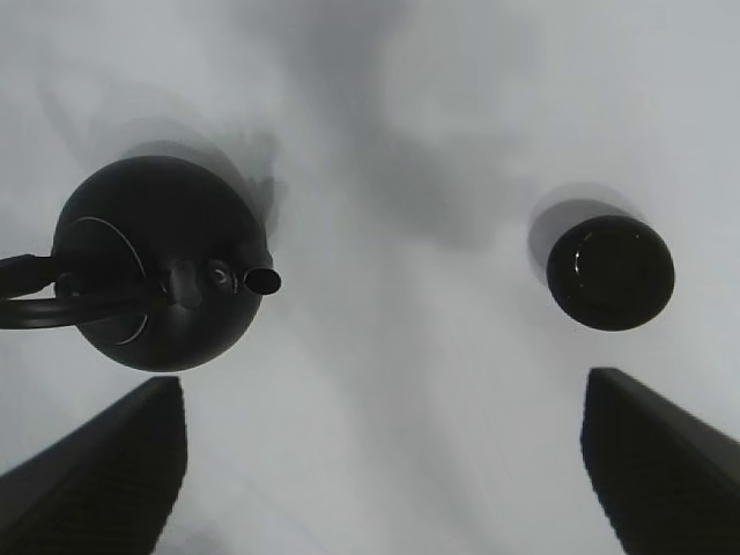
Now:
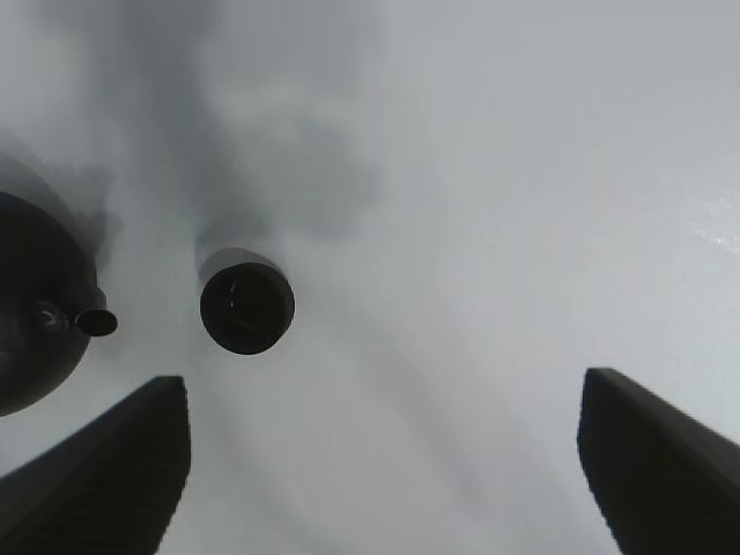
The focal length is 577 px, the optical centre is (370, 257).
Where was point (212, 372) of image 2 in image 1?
[375, 338]
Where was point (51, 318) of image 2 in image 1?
[223, 276]
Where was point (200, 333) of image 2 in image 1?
[363, 297]
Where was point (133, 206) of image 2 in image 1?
[298, 169]
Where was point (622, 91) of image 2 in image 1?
out of view
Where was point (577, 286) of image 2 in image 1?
out of view
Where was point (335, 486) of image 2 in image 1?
[507, 465]
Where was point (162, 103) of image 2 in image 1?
[322, 61]
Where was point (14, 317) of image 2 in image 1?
[192, 275]
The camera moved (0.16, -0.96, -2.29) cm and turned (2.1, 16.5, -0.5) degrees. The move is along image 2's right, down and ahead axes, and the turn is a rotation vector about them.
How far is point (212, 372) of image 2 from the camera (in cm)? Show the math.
Match in image 1: (375, 338)
Lens distortion: small
Without the rotation = (375, 338) rotated by (-2.1, -16.5, 0.5) degrees = (203, 363)
Disparity in x = 203 - 212 = -9 px, too small to triangulate
Depth by eye ≈ 32.8 cm
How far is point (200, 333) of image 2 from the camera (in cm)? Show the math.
Match in image 1: (363, 297)
Lens distortion: small
Without the rotation = (363, 297) rotated by (-2.1, -16.5, 0.5) degrees = (191, 320)
Disparity in y = 320 - 333 = -13 px
Pixels from centre = 320 - 257 = 63 px
Depth = (focal length * move down - pixels from centre * move ahead) / disparity = (577 * (-0.96) - 63 * (-2.29)) / (-13) = (-553.92 - (-144.27)) / (-13) = -409.65 / (-13) = 31.5 cm
